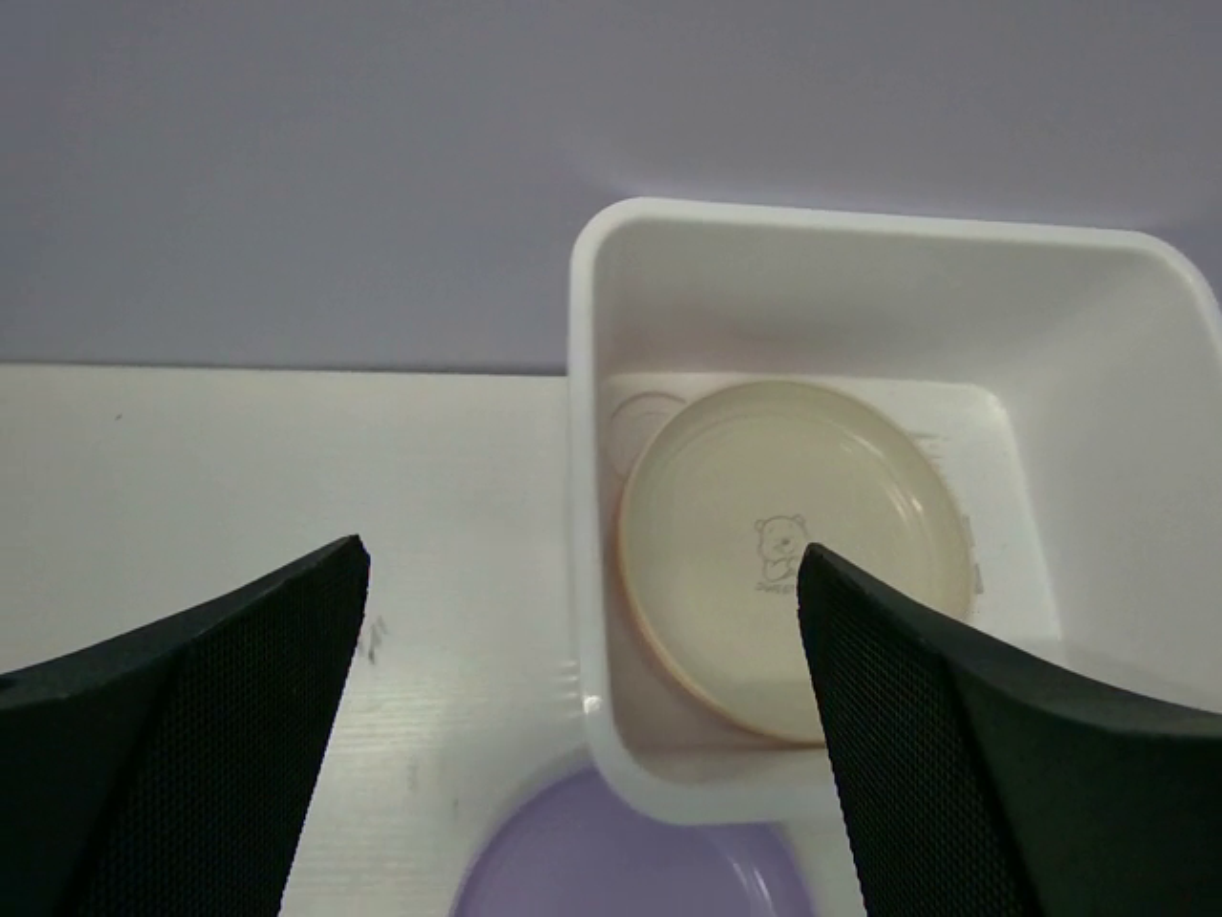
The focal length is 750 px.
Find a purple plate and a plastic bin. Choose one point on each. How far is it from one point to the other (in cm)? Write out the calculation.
Purple plate: at (575, 851), depth ≈ 40.8 cm
Plastic bin: at (1041, 354), depth ≈ 48.3 cm
Gap in the image plane ≈ 41.3 cm
Depth gap = 48.3 - 40.8 = 7.5 cm
Straight-line distance = √(gap in the image plane² + depth gap²) = √(41.3² + 7.5²) = 42.0 cm
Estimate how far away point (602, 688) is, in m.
0.286
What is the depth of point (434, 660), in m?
0.436
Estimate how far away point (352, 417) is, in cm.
47.9
